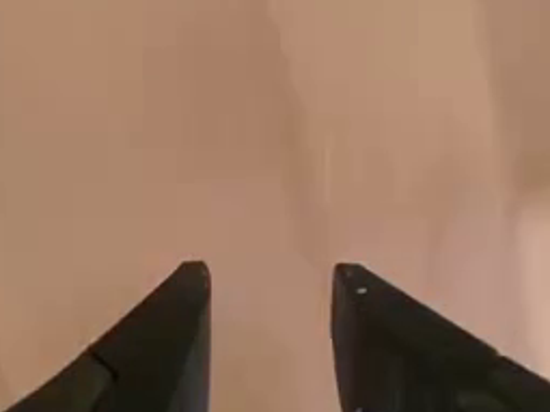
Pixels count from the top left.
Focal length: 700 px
Would you say pixel (428, 313) or the bare table at (264, 300) is farther from the camera?
A) pixel (428, 313) B) the bare table at (264, 300)
-> B) the bare table at (264, 300)
As seen in the photo, which lies farther from the camera: pixel (31, 303) or pixel (186, 395)?
A) pixel (31, 303) B) pixel (186, 395)
-> A) pixel (31, 303)
How much distance separates the camera from pixel (404, 156)?
A) 8.7 cm B) 17.4 cm
-> B) 17.4 cm
What's the distance from my viewpoint to pixel (348, 67)?
A) 9.8 cm B) 16.8 cm
-> B) 16.8 cm
Less than 10 cm between the lens and pixel (33, 111)?
A) Yes B) No
-> B) No
If I'm looking through this camera, how far away is pixel (39, 216)?
A) 10.7 cm B) 17.5 cm
-> B) 17.5 cm
